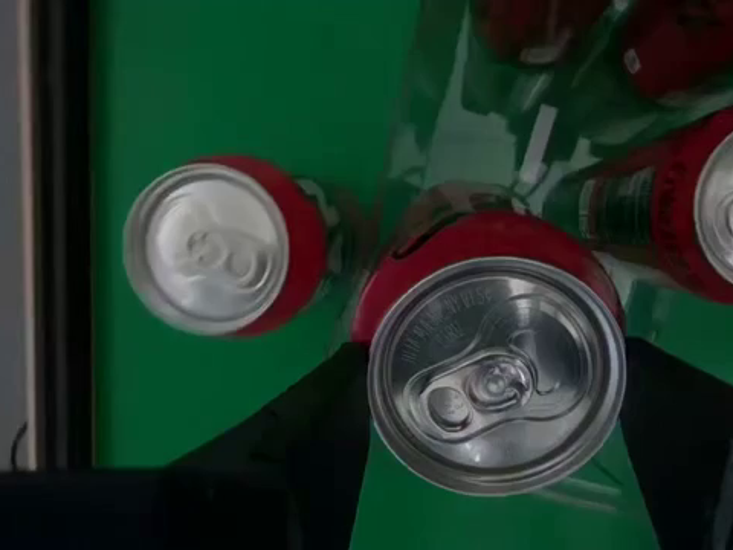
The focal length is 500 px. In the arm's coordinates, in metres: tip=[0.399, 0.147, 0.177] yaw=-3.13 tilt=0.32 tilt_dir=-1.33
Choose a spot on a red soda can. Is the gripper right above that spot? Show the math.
Red soda can: at (498, 375)
Going straight down, the gripper lands at: (481, 365)
Offset right in the image: about 0.003 m
Offset up in the image: about 0.001 m
Image right, in the arm's axes = (cos(yaw), sin(yaw)) = (cos(-3.13), sin(-3.13)) = (-1.000, -0.012)
Image up, in the arm's axes = (-sin(yaw), cos(yaw)) = (0.012, -1.000)
Move = offset right * image right + offset up * image up = 0.003 * (-1.000, -0.012) + 0.001 * (0.012, -1.000) = (-0.003, -0.001) m
Goal = tip + move = (0.399, 0.147) + (-0.003, -0.001) = (0.396, 0.146) m
Distance to move = sqrt((-0.003)^2 + (-0.001)^2) = 0.003 m
Lined up (within 0.02 m)? 0.003 < 0.02, so yes
